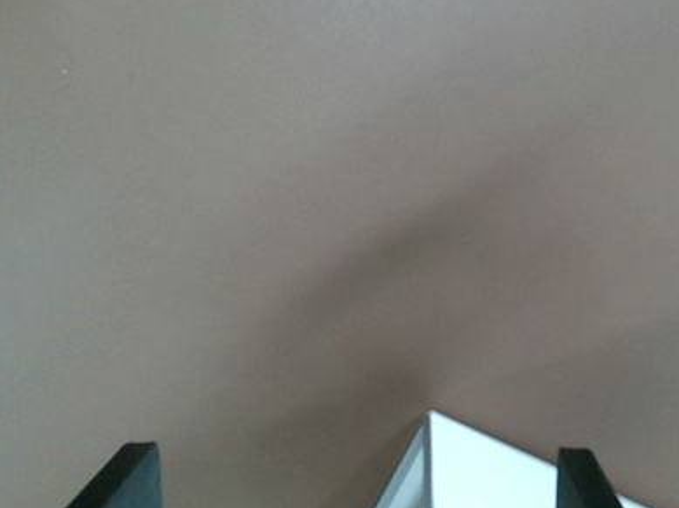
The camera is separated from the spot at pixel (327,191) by 44.9 centimeters.
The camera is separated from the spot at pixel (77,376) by 51.4 centimeters.
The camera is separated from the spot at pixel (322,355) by 48.7 centimeters.
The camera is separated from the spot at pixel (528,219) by 43.8 centimeters.
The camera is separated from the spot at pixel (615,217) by 43.1 centimeters.
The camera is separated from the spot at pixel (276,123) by 43.8 centimeters.
